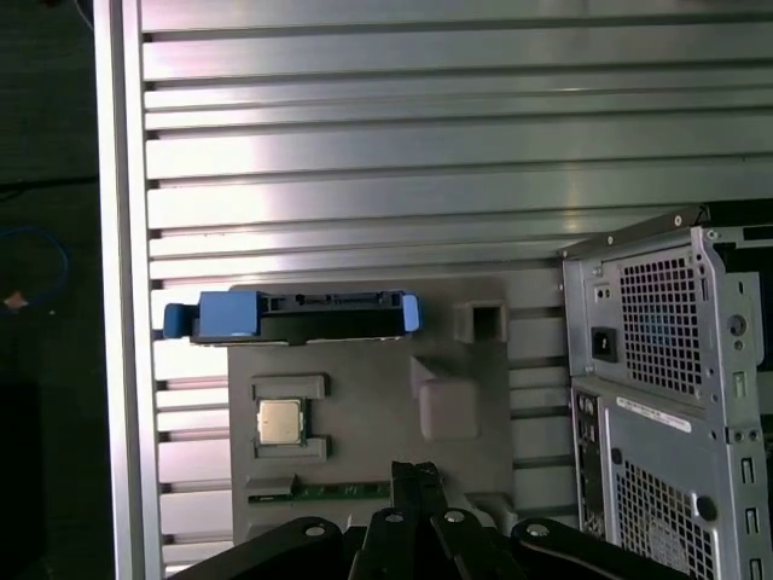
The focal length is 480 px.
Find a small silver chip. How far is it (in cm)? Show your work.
Pixel: (280, 416)
Edge pixels: (257, 421), (302, 421)
Apparent size = 302 - 257 = 45 px
Real size: about 3.3 cm
Depth = focal length * real size / apparent size = 480 * 3.3 / 45 = 35.2 cm
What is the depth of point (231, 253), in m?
0.375
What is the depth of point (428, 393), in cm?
23.4
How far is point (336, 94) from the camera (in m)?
0.381
